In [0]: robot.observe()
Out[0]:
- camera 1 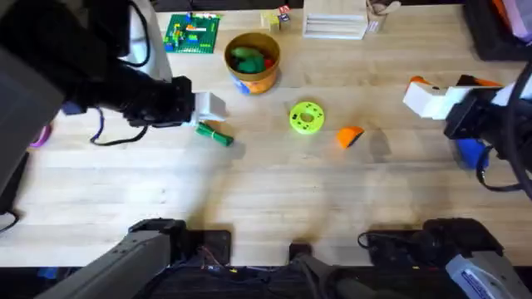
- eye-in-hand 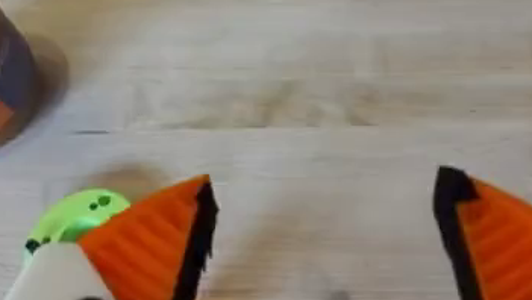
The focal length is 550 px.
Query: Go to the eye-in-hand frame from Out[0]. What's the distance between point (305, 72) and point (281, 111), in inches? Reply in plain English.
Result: The straight-line distance between point (305, 72) and point (281, 111) is 1.7 inches.
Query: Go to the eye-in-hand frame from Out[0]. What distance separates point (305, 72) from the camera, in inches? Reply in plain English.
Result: From the lens, point (305, 72) is about 18.9 inches away.
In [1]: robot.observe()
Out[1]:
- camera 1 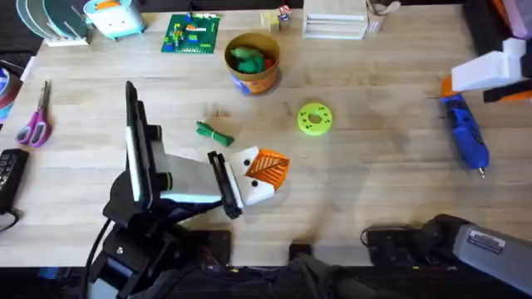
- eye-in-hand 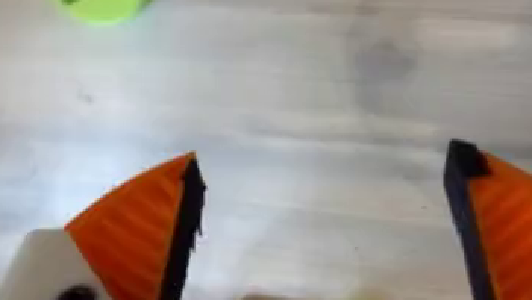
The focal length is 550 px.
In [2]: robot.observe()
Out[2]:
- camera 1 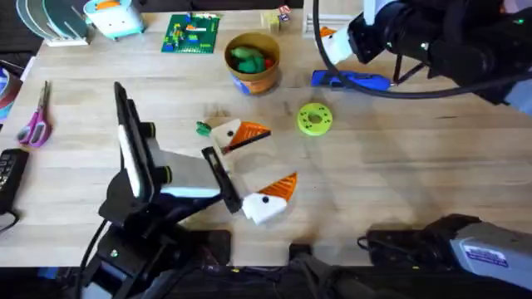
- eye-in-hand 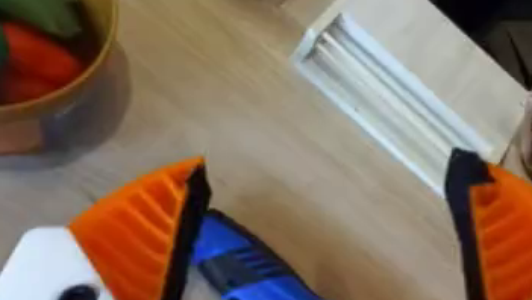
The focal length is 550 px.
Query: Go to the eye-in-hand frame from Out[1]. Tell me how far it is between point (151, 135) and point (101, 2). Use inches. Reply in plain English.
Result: Point (101, 2) lies at a distance from point (151, 135) of about 4.2 inches.
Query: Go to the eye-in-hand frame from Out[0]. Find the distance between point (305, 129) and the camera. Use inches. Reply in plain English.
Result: The picture puts point (305, 129) at a depth of 17.8 inches.
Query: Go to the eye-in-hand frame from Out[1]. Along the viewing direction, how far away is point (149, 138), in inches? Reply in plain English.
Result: The depth of point (149, 138) is 17.9 inches.
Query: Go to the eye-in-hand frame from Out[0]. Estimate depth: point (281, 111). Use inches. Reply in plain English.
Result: The distance between the lens and point (281, 111) is 18.4 inches.
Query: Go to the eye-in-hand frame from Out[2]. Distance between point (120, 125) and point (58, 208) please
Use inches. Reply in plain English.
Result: Between point (120, 125) and point (58, 208), the distance is 3.0 inches.
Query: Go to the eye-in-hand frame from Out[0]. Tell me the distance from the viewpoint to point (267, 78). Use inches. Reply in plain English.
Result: The distance between the lens and point (267, 78) is 19.1 inches.
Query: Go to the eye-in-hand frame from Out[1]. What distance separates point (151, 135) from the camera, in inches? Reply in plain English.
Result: Seen from the camera, point (151, 135) lies at a depth of 17.8 inches.
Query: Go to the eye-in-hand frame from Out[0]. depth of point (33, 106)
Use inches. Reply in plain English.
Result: The distance between the lens and point (33, 106) is 20.1 inches.
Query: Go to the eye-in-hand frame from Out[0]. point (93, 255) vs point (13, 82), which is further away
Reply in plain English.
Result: Of the pair point (93, 255) and point (13, 82), the one farther out is point (13, 82).
